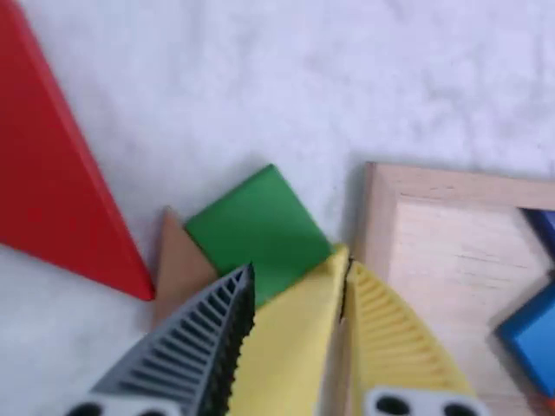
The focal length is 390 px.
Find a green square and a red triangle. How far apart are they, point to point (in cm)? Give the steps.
Green square: pixel (261, 229), depth ~ 12.4 cm
Red triangle: pixel (52, 173), depth ~ 11.3 cm
Offset across the image ~ 6.2 cm
Depth offset = 12.4 - 11.3 = 1.1 cm
Total distance = sqrt(offset across the image**2 + depth offset**2) = sqrt(6.2**2 + 1.1**2) = 6.3 cm
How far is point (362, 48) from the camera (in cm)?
13.1
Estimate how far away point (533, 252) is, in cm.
14.7
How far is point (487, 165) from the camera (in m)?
0.14
